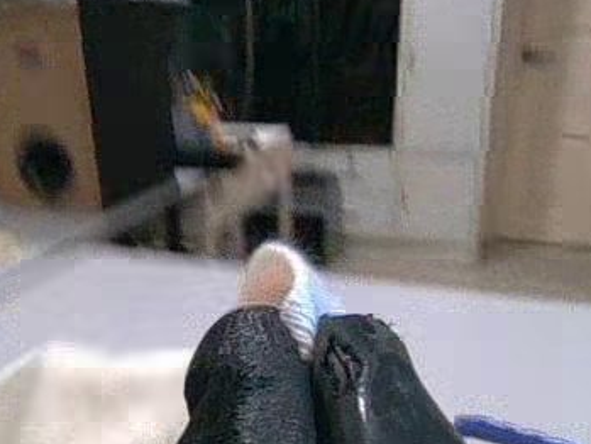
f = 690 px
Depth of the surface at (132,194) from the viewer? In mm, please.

About 1118 millimeters

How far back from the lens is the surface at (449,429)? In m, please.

About 0.071 meters

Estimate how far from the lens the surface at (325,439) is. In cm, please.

About 6.9 centimeters

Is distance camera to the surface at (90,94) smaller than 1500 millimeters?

Yep

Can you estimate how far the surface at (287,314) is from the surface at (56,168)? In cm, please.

About 101.5 centimeters

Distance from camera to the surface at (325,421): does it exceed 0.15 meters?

Nope

